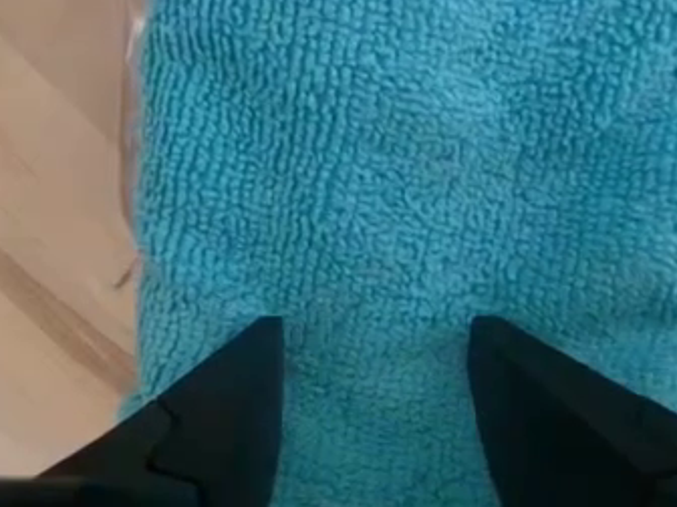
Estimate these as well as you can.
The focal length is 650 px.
The left-right offset of the blue towel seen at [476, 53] with respect to the end effector is 0.013 m to the right.
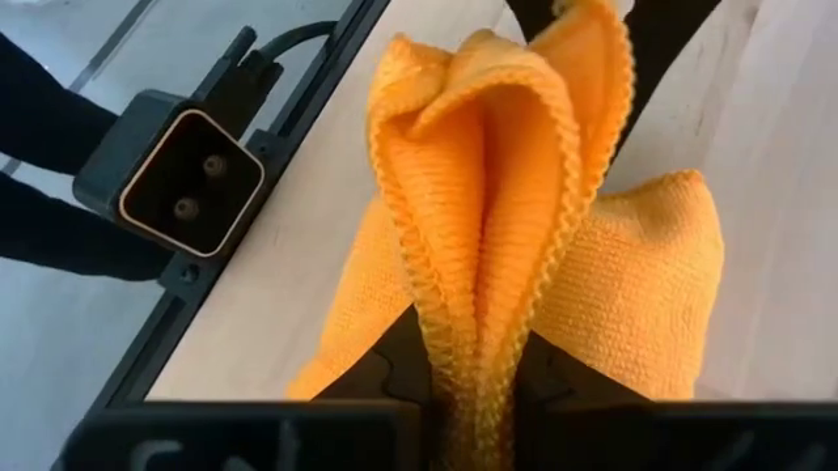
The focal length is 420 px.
The left-right offset of the orange microfiber towel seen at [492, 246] with respect to the end effector is 0.004 m to the right.
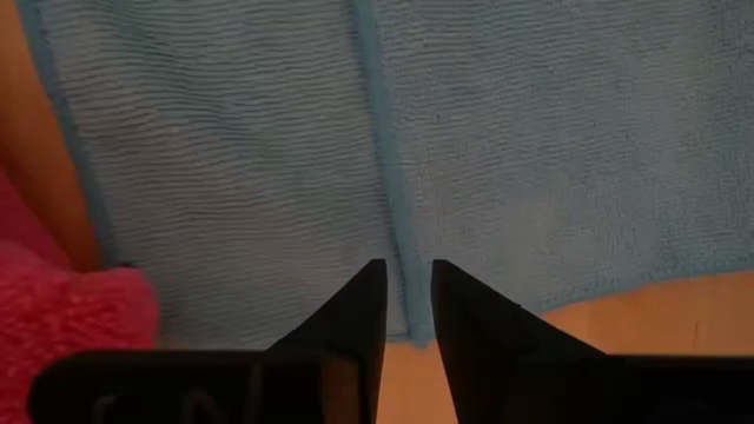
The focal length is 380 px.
The left-right offset of the blue cloth seen at [511, 137] with respect to the end effector is 0.036 m to the right.
